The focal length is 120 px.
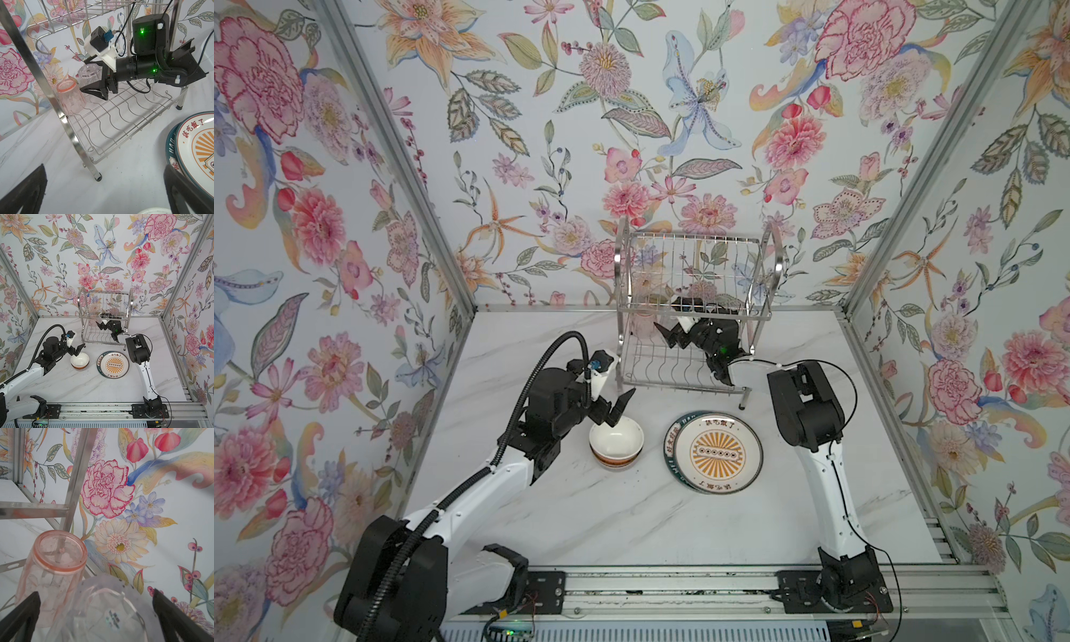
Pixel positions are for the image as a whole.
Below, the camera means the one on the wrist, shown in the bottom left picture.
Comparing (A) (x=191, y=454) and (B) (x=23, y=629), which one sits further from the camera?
(A) (x=191, y=454)

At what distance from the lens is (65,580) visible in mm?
108

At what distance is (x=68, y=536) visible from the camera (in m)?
0.143

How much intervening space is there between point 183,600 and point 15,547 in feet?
1.151

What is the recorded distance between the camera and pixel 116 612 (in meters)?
0.086

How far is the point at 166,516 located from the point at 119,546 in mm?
116

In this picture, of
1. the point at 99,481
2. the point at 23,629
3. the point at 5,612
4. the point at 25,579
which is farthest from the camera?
the point at 99,481

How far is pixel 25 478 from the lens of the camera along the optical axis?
49.3cm

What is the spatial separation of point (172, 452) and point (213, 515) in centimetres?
11.5

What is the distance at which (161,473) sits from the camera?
0.224m

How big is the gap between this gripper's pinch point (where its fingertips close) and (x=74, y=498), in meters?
0.105

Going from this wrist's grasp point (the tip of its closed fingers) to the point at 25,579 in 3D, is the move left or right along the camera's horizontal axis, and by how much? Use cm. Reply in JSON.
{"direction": "left", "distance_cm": 7.2}

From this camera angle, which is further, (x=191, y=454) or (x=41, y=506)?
(x=191, y=454)

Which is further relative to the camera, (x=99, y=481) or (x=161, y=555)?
(x=99, y=481)

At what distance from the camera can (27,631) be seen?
78 millimetres

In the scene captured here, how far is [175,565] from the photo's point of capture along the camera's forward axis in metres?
0.242

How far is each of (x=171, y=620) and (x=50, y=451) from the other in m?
0.482

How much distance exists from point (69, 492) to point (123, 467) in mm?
167

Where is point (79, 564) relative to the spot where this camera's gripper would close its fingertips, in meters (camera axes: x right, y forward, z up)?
(-0.016, 0.021, 0.019)

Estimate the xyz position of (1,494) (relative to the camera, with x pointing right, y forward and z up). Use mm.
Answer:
(-349, 355, 123)

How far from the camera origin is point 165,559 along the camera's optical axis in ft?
0.818

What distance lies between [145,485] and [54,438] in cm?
33.2

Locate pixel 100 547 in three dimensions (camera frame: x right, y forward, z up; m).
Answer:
(-0.019, 0.325, -0.030)

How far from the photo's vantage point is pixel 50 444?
0.366 meters

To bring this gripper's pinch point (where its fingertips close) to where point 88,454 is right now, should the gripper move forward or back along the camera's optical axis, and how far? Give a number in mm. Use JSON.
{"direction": "forward", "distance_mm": 26}

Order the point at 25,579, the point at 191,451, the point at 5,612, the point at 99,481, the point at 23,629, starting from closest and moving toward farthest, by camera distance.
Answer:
the point at 23,629, the point at 25,579, the point at 5,612, the point at 191,451, the point at 99,481

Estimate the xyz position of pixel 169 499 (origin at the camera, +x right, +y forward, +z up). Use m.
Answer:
(0.111, 0.226, 0.061)
